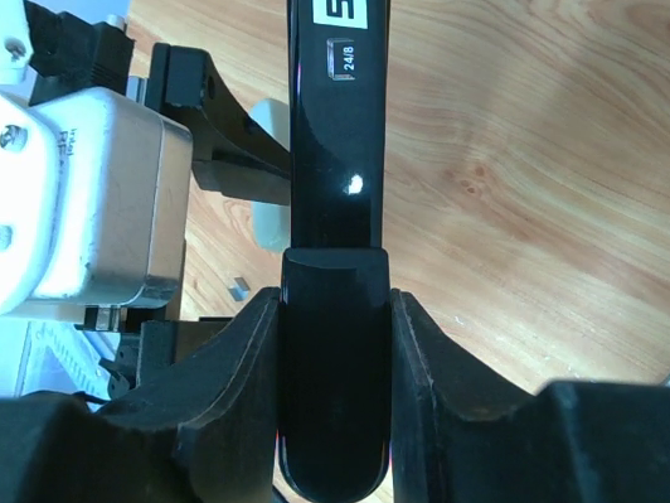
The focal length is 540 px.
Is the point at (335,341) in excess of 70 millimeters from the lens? yes
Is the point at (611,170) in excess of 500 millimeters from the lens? no
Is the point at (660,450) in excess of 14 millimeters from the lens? yes
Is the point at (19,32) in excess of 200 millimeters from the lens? no
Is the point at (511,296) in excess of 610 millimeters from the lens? no
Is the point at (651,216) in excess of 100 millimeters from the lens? yes
